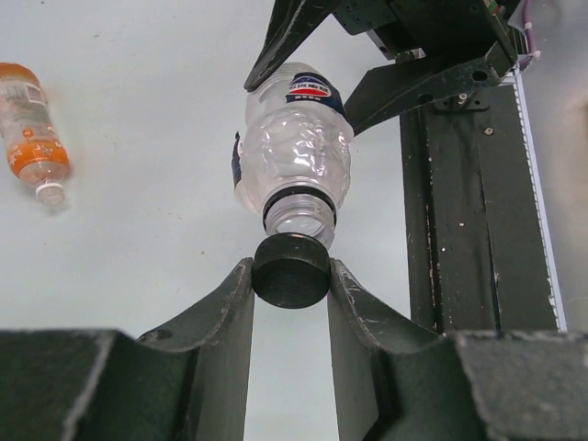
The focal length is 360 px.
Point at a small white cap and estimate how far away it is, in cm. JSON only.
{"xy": [50, 192], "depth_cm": 45.1}
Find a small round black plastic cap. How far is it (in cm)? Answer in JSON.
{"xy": [290, 273], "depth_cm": 13.2}
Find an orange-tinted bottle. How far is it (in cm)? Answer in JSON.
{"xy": [35, 153], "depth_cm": 44.5}
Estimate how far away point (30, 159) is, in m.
0.443
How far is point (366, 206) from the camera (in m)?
0.444
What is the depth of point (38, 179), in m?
0.452
